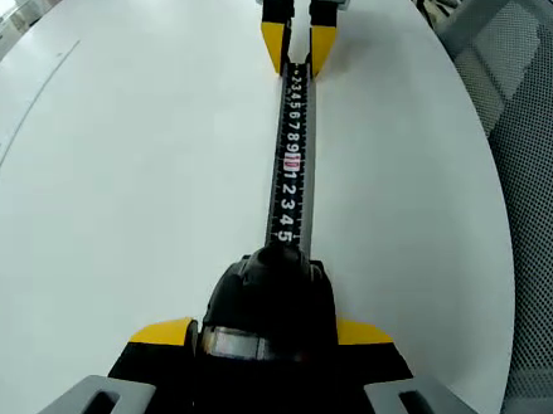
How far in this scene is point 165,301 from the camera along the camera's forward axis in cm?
16.5

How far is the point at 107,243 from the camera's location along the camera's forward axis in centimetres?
17.8

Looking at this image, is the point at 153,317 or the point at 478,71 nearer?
the point at 153,317

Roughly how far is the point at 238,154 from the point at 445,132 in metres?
0.185

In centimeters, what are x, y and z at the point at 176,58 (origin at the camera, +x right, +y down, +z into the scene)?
(-11.1, -16.7, 25.1)

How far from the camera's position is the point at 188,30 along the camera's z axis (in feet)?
0.900

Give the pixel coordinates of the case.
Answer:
(265, 347)

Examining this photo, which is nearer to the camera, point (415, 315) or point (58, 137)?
point (415, 315)

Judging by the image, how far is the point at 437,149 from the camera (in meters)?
0.196

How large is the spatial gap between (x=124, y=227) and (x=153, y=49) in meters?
0.229

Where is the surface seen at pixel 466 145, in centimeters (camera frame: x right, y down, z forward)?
(17.6, -5.5, 19.5)

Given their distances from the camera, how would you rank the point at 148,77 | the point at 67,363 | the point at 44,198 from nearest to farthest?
the point at 67,363, the point at 44,198, the point at 148,77

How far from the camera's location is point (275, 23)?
7.31 inches

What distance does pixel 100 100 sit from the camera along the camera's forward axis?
0.771 ft

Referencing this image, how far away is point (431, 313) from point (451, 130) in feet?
0.534

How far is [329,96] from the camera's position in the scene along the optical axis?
219 millimetres

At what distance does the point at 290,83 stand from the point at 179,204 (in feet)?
0.452

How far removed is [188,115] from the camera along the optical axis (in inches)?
8.62
